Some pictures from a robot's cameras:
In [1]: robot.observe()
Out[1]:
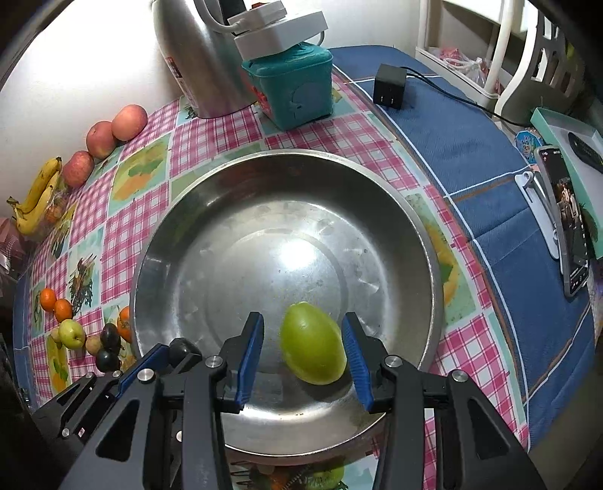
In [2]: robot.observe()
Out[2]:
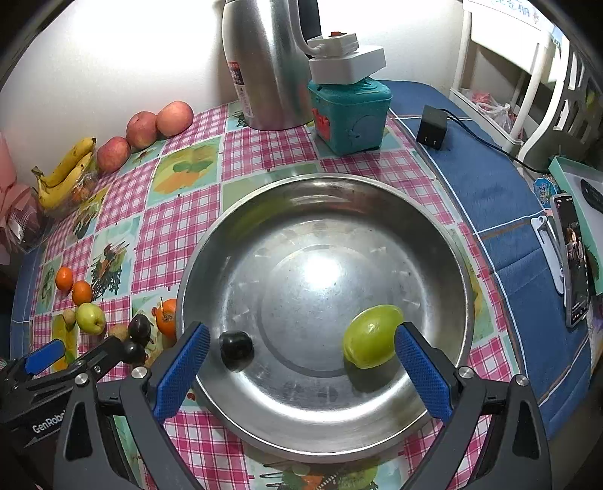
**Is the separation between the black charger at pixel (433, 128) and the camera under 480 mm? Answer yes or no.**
yes

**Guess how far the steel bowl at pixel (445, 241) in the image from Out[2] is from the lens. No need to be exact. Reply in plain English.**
Depth: 164 mm.

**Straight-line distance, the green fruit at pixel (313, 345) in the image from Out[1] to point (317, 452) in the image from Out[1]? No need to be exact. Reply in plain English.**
Roughly 71 mm.

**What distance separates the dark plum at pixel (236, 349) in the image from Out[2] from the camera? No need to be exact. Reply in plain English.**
Approximately 161 mm.

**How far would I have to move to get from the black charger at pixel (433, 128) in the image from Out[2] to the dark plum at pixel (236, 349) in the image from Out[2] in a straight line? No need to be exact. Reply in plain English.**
roughly 338 mm

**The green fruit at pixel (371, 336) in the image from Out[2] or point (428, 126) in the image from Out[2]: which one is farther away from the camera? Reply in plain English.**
Probably point (428, 126) in the image from Out[2].

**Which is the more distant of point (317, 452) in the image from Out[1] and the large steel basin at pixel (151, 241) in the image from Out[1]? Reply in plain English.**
The large steel basin at pixel (151, 241) in the image from Out[1], I'd say.

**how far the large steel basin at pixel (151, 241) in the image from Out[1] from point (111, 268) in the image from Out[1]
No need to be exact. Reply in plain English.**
My estimate is 108 mm.

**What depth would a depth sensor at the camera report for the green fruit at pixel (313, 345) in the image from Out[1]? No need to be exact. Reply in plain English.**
117 mm.

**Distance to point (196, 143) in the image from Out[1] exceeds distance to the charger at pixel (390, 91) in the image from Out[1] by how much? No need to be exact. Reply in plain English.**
46 mm farther.

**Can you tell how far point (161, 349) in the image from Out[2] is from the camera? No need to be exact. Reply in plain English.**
I'd say 185 mm.

